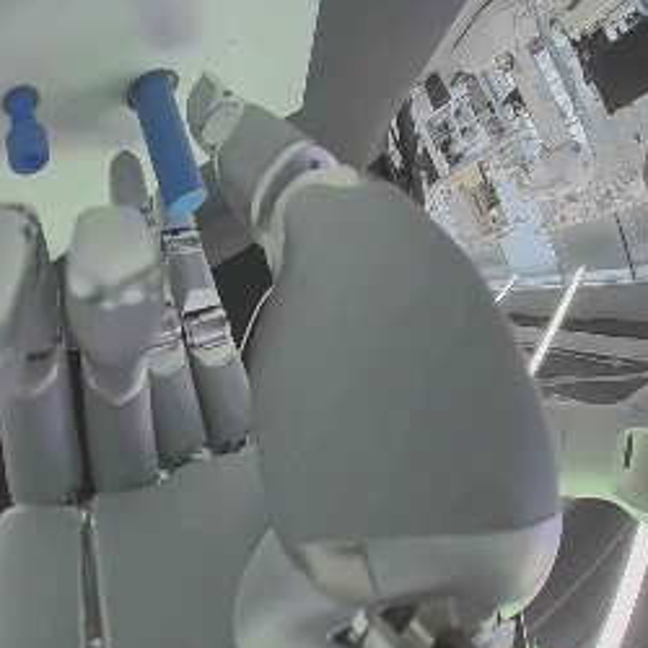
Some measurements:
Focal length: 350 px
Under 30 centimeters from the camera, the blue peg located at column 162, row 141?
yes
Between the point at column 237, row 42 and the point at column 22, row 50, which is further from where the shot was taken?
the point at column 237, row 42
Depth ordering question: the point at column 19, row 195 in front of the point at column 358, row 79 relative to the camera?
yes
